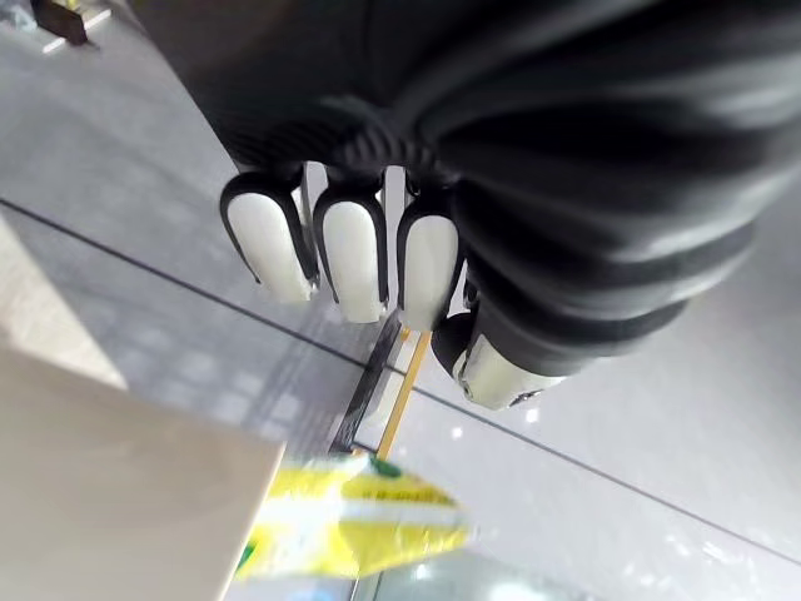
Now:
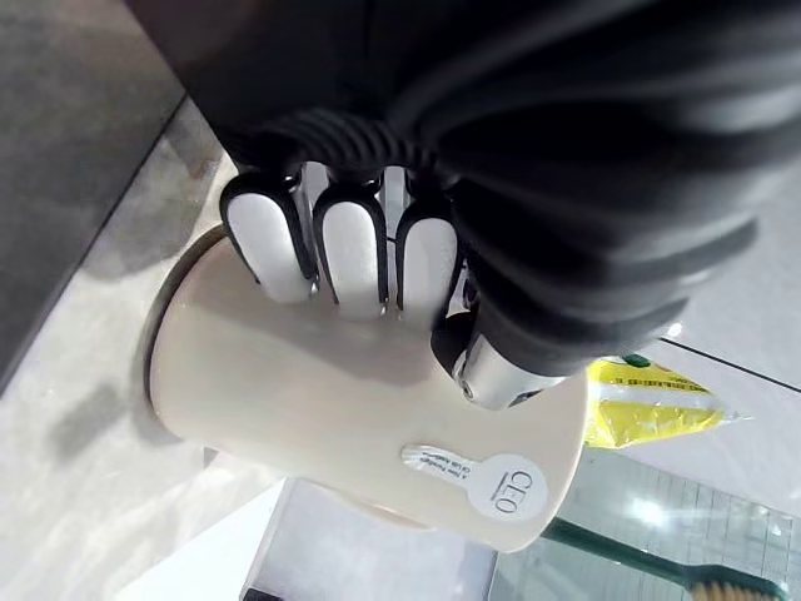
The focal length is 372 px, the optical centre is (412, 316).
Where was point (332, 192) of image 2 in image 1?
on the gripper
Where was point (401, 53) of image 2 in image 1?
on the gripper
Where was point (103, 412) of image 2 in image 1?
out of view
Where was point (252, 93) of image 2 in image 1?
on the gripper
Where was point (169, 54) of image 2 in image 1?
on the gripper
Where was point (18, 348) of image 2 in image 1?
out of view
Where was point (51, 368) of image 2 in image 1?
out of view
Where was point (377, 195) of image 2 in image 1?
on the gripper
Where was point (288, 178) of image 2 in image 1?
on the gripper
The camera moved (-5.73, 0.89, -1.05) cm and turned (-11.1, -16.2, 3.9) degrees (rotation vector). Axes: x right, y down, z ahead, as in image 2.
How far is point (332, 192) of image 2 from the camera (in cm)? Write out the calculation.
In image 1: it moves with the camera, so can't triangulate
Estimated depth: about 9.0 cm
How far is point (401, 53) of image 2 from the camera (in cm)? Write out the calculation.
In image 1: it moves with the camera, so can't triangulate
Estimated depth: about 4.9 cm
